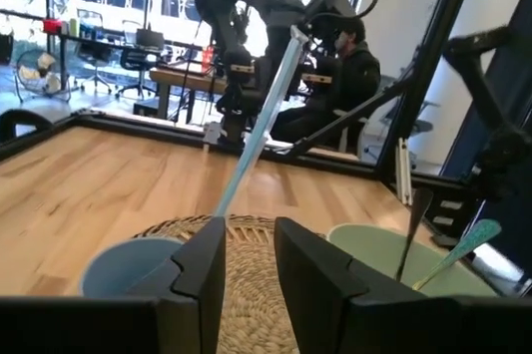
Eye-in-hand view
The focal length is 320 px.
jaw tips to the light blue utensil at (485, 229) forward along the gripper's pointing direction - 0.200 m
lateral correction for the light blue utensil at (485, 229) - right
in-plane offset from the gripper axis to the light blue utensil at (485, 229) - right by 0.264 m / down by 0.110 m
